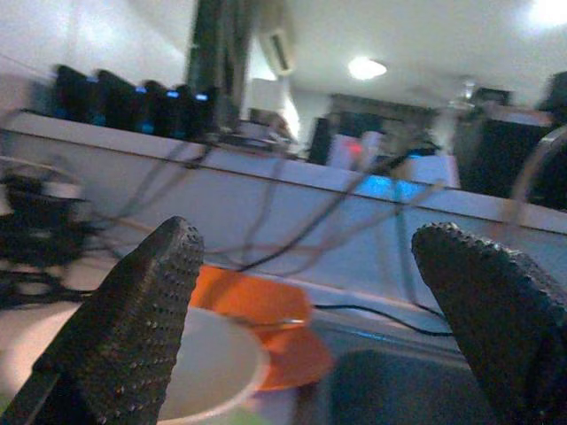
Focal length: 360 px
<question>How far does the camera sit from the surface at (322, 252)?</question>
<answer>Around 58.9 centimeters.</answer>
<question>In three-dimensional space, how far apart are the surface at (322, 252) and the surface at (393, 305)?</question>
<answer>roughly 14.6 centimeters</answer>
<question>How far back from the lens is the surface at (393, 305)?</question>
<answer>It's 58.0 centimeters away.</answer>
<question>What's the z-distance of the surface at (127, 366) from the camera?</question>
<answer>About 6.1 centimeters.</answer>
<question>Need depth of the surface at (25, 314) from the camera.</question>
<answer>40.9 centimeters, roughly.</answer>
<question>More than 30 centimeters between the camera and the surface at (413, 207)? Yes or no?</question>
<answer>yes</answer>
